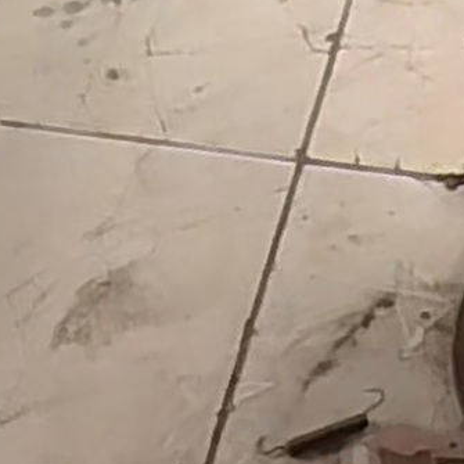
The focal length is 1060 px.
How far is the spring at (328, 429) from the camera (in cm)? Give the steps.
Edges: (258, 454), (385, 397)
Real span ≈ 9.8 cm
Apparent span = √((385 − 258)² + (454 − 397)²) = 139 px
Distance = focal length × real span ÷ apparent span = 1060 × 9.8 ÷ 139 = 74.7 cm
